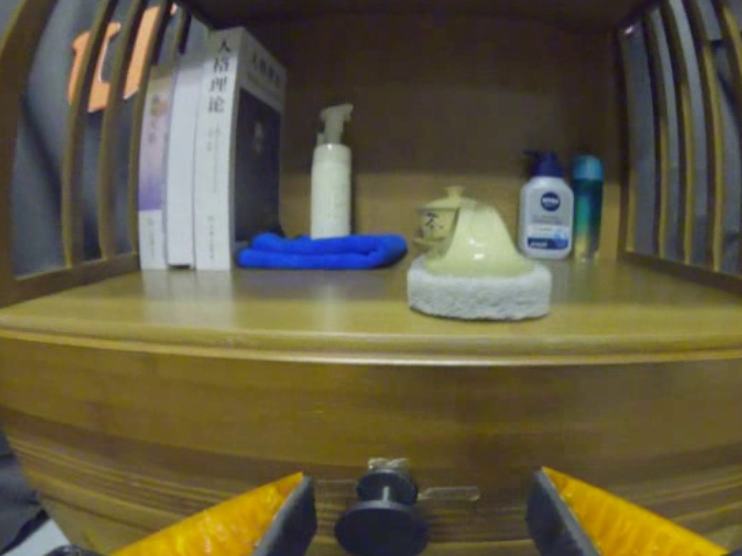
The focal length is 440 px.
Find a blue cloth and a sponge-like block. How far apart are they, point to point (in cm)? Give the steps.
Blue cloth: pixel (353, 252), depth ~ 37.3 cm
Sponge-like block: pixel (450, 297), depth ~ 20.2 cm
Difference in the image plane ~ 8.8 cm
Depth difference = 37.3 - 20.2 = 17.1 cm
Straight-line distance = sqrt(difference in the image plane**2 + depth difference**2) = sqrt(8.8**2 + 17.1**2) = 19.2 cm
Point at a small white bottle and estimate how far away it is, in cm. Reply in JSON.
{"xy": [330, 181], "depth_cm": 45.3}
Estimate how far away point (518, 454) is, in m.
0.180
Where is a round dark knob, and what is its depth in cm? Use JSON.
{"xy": [384, 532], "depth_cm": 15.0}
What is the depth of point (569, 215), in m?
0.474
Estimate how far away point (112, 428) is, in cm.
18.0
